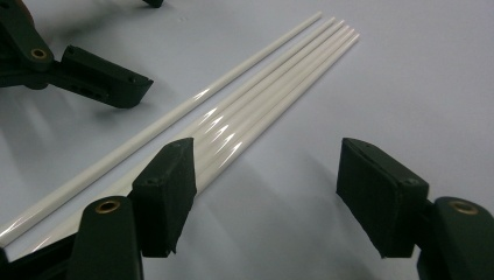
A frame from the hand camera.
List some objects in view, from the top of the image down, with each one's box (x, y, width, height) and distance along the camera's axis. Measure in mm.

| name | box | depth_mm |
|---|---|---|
| white plastic rod | [0, 12, 322, 235] | 115 |
| white plastic rod | [174, 18, 169, 122] | 157 |
| white plastic rod | [177, 21, 166, 118] | 134 |
| white plastic rod | [195, 27, 158, 145] | 126 |
| white plastic rod | [196, 35, 163, 159] | 121 |
| white plastic rod | [24, 43, 326, 211] | 117 |

